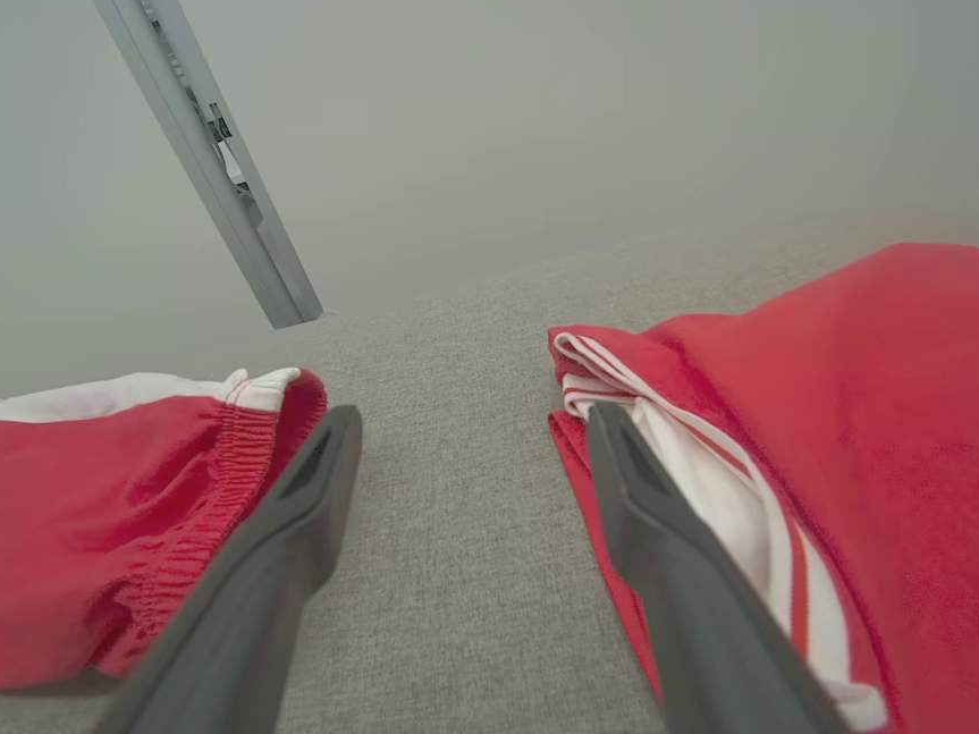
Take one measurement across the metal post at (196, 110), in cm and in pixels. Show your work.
Physical size ≈ 7.3 cm
Opposite edges: (163, 128), (223, 97)
Apparent size = √((223 - 163)² + (128 - 97)²) = 68 px
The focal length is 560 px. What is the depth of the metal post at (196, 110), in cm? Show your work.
Distance = focal length × physical size / apparent size = 560 × 7.3 / 68 = 60.1 cm
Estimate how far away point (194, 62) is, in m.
0.56
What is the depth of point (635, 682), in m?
0.14
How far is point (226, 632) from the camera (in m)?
0.06
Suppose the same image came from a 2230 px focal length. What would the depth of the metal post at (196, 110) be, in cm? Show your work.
Distance = focal length × physical size / apparent size = 2230 × 7.3 / 68 = 239.4 cm
